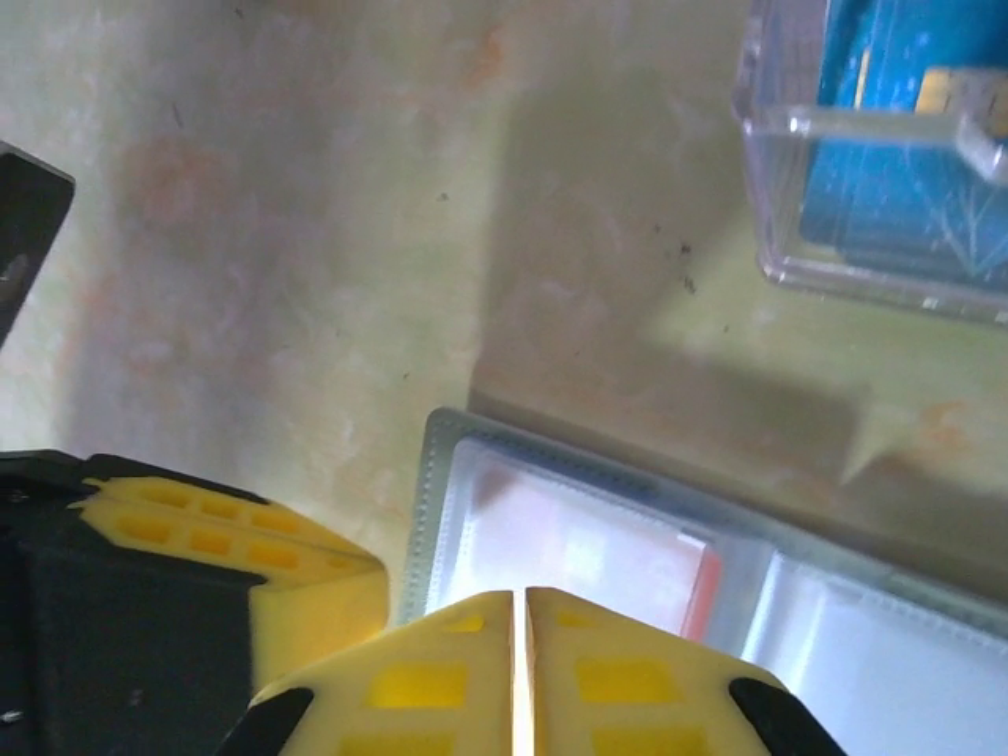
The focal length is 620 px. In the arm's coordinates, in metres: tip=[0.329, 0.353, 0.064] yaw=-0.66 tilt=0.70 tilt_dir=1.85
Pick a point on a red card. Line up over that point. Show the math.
Red card: at (630, 559)
Spot straight below the gripper: (623, 549)
Error right in the image ≈ 0.000 m
Error up in the image ≈ -0.002 m
Image right, in the arm's axes = (cos(yaw), sin(yaw)) = (cos(-0.66), sin(-0.66)) = (0.790, -0.613)
Image up, in the arm's axes = (-sin(yaw), cos(yaw)) = (0.613, 0.790)
Move = error right · image right + error up · image up = 0.000 · (0.790, -0.613) + (-0.002) · (0.613, 0.790) = (-0.001, -0.002) m
Goal = tip + move = (0.329, 0.353) + (-0.001, -0.002) = (0.328, 0.351) m
Distance to move = √((-0.001)² + (-0.002)²) = 0.002 m
Lined up before the move (within 0.02 m)? 0.002 < 0.02, so yes
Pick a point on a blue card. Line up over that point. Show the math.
Blue card: at (892, 191)
Spot straight below the gripper: (623, 549)
Error right in the image ≈ 0.047 m
Error up in the image ≈ 0.062 m
Image right, in the arm's axes = (cos(yaw), sin(yaw)) = (cos(-0.66), sin(-0.66)) = (0.790, -0.613)
Image up, in the arm's axes = (-sin(yaw), cos(yaw)) = (0.613, 0.790)
Move = error right · image right + error up · image up = 0.047 · (0.790, -0.613) + 0.062 · (0.613, 0.790) = (0.075, 0.020) m
Goal = tip + move = (0.329, 0.353) + (0.075, 0.020) = (0.404, 0.373) m
Distance to move = √(0.075² + 0.020²) = 0.078 m
Lined up before the move (within 0.02 m)? 0.078 ≥ 0.02, so no
